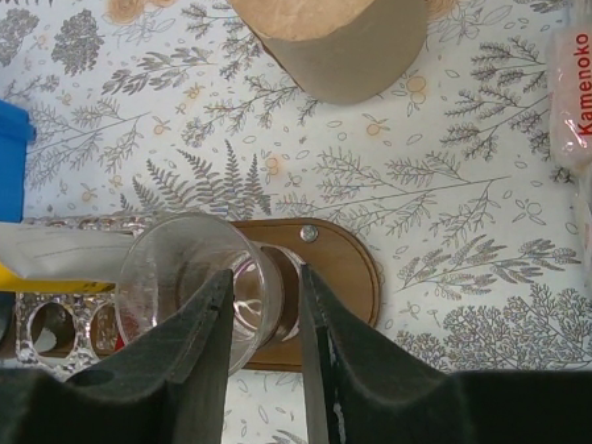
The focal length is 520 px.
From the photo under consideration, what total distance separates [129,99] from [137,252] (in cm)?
22.3

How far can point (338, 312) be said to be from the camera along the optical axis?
4.21 inches

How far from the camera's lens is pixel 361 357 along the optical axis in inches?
3.25

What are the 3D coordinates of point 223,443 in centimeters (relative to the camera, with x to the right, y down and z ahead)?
(-5.3, 16.0, 37.6)

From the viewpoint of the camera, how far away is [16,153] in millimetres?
454

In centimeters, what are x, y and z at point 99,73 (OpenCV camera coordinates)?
(-17.5, -13.3, 44.9)

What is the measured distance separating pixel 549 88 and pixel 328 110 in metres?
0.148

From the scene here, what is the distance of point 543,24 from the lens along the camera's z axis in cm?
33.8

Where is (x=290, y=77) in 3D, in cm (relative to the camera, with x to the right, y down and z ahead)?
(-0.4, -10.0, 35.6)

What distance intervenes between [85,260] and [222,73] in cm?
21.1

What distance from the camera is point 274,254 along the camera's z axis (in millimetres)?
289

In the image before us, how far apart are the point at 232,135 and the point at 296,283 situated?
15.5 cm

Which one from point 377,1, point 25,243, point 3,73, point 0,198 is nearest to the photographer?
point 25,243

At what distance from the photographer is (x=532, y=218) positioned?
1.078 feet

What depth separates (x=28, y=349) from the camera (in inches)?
12.21

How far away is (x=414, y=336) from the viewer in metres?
0.343

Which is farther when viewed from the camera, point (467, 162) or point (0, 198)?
point (0, 198)

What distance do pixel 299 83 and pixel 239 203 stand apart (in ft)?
0.327

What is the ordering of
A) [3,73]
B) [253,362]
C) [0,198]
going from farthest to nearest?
[3,73]
[0,198]
[253,362]

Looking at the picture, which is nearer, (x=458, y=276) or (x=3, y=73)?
(x=458, y=276)

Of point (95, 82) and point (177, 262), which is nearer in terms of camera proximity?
point (177, 262)

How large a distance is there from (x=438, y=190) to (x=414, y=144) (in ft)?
0.117

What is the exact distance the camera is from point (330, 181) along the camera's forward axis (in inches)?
14.65
